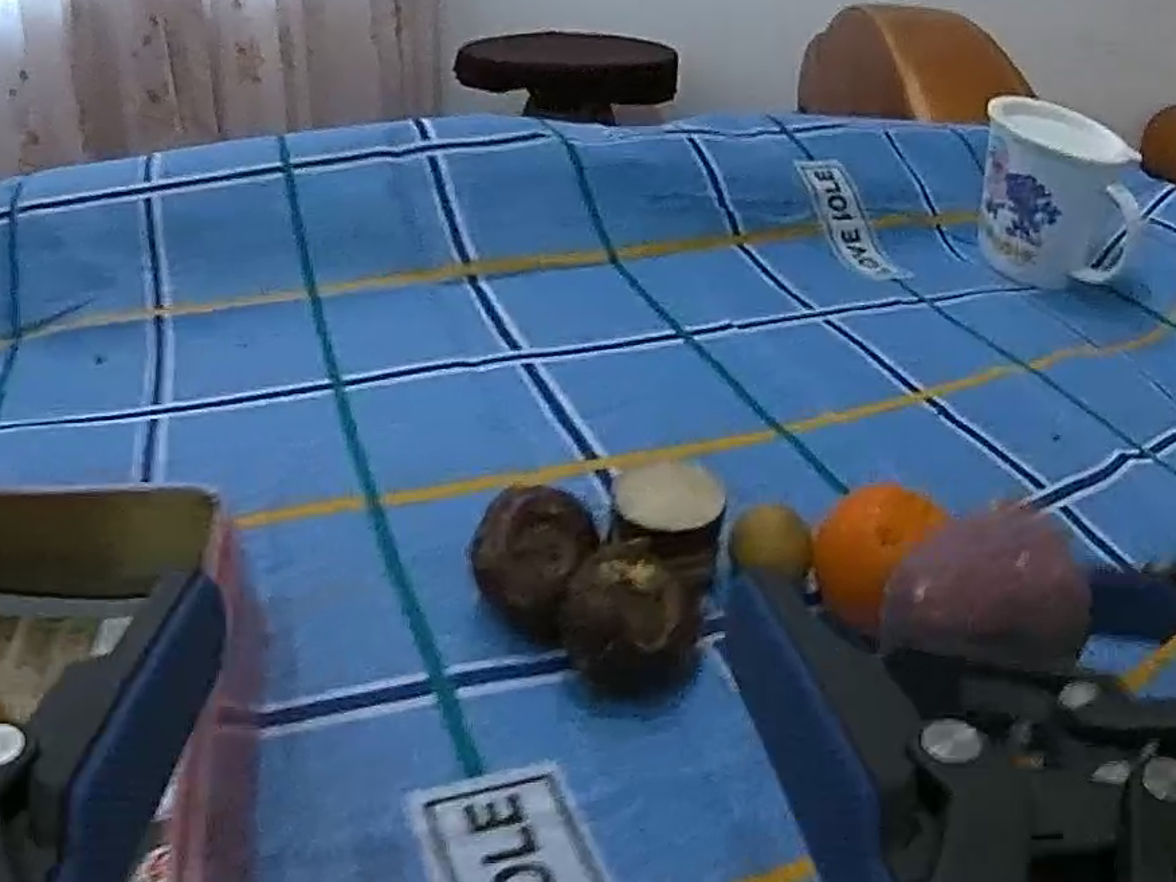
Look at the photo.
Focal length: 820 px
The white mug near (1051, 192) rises 3.5 inches from the work surface.
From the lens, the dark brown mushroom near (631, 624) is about 7.6 inches away.
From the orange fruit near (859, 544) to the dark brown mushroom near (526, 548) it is 3.6 inches.
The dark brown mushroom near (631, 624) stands 1.2 inches high.
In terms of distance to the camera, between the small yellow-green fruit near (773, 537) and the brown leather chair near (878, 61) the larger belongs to the brown leather chair.
